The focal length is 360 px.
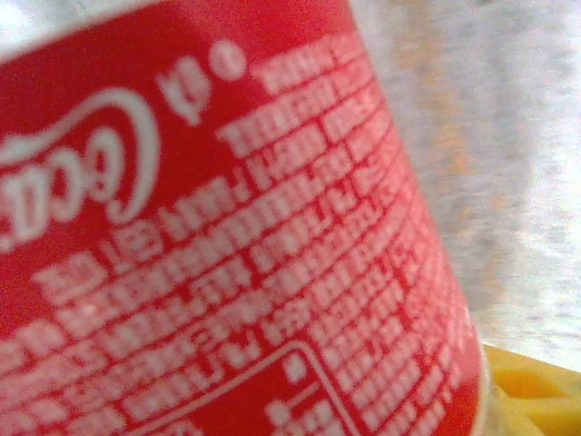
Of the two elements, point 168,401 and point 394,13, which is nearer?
point 168,401

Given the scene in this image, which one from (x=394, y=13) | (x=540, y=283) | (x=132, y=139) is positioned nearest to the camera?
(x=132, y=139)

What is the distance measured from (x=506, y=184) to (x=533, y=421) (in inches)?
2.07

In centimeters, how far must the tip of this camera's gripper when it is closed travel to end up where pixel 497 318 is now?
5.6

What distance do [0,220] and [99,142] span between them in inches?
0.61

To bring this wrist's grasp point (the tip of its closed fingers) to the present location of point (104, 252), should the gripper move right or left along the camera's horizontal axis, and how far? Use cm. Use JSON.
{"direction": "left", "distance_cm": 2.6}

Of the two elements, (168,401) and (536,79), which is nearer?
(168,401)

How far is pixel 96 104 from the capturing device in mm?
44

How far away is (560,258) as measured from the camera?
0.093 m

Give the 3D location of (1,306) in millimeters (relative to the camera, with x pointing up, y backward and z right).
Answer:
(-11, -44, -37)

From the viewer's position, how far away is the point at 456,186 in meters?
0.086

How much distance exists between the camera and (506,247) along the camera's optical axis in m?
0.092

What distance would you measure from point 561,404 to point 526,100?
62 mm

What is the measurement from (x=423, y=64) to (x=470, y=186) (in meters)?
0.031

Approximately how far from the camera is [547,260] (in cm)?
9.3

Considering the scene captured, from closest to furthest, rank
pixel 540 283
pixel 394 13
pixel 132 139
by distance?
pixel 132 139, pixel 394 13, pixel 540 283

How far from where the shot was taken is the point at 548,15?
0.246 ft

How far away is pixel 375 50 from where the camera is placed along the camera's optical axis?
0.077 m

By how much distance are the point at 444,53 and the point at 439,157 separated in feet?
0.075

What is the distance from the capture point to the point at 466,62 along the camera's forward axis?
0.078 m

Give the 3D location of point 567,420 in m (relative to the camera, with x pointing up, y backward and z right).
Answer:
(-0.032, -0.057, 0.044)

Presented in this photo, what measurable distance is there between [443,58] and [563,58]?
0.027 metres

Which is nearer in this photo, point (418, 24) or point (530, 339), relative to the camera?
point (418, 24)

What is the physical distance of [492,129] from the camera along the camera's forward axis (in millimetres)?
82

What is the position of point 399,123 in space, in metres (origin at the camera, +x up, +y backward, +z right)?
(0.022, -0.082, 0.024)

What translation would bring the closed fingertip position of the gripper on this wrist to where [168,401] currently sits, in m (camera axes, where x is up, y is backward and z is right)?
(0.010, 0.045, -0.018)
